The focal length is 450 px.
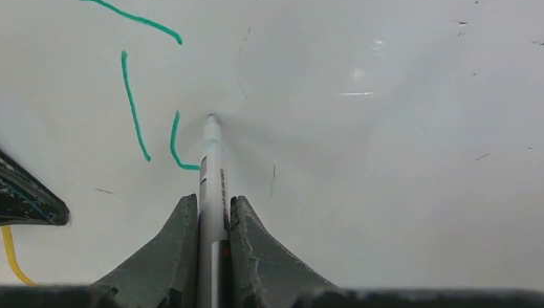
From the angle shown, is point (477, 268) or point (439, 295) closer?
point (439, 295)

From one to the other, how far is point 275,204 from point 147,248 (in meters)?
0.150

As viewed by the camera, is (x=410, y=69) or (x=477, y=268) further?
(x=477, y=268)

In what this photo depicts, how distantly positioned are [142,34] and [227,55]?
0.128 ft

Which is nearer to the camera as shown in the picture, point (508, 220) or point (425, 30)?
point (425, 30)

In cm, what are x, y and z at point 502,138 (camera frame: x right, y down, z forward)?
(9.8, -0.6, 20.6)

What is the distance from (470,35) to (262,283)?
14.6 centimetres

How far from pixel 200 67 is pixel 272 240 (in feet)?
0.384

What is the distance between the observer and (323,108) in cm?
20.6

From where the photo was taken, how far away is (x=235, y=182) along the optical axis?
0.236m

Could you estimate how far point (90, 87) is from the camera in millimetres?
210

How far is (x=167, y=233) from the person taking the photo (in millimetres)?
106

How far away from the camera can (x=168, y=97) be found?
0.210m

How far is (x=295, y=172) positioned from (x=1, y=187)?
6.18 inches

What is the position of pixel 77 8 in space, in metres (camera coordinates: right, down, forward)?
(-0.085, -0.064, 0.189)

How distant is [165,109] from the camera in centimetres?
21.4

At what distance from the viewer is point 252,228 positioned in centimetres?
11.1

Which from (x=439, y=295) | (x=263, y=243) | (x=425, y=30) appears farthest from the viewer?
(x=425, y=30)

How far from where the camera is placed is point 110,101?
0.702 feet

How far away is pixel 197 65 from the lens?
0.199 metres

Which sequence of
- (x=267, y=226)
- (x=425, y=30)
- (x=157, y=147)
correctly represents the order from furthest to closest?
(x=267, y=226) → (x=157, y=147) → (x=425, y=30)

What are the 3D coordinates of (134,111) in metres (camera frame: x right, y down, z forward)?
(-0.067, -0.021, 0.216)
